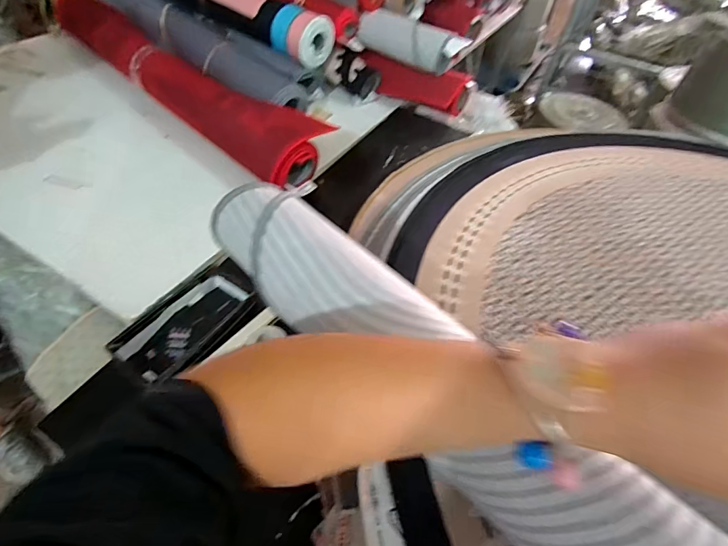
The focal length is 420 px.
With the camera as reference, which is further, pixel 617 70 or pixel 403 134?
pixel 617 70

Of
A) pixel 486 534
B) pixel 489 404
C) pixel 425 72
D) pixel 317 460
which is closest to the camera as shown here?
pixel 489 404

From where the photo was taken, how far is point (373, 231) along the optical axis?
0.632 meters

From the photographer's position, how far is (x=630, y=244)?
0.555 metres

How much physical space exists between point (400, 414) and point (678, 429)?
113 mm

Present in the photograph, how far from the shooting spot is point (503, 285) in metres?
0.483

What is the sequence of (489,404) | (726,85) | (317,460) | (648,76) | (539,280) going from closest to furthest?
(489,404)
(317,460)
(539,280)
(726,85)
(648,76)

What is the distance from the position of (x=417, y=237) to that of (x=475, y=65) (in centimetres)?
183.1

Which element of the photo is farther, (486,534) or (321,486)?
(321,486)

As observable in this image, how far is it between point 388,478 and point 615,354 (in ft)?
0.708

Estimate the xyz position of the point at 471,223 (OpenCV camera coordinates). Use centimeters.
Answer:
(14.0, -6.5, 55.0)

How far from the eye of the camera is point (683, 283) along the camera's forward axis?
1.681 feet

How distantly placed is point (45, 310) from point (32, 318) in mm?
62

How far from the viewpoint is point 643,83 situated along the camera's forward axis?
7.161ft

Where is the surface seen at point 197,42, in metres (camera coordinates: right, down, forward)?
(-0.545, -0.755, 1.352)

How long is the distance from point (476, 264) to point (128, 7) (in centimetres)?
173.6

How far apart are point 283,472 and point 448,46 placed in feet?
3.938

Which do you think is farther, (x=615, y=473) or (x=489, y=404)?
(x=615, y=473)

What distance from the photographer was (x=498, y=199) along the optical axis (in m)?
0.589

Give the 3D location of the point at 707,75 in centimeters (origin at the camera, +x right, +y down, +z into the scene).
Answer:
(117.5, -67.7, 144.8)

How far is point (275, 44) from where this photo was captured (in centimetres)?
118.3

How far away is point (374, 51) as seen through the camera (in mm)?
1228

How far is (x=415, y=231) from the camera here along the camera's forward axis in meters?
0.525
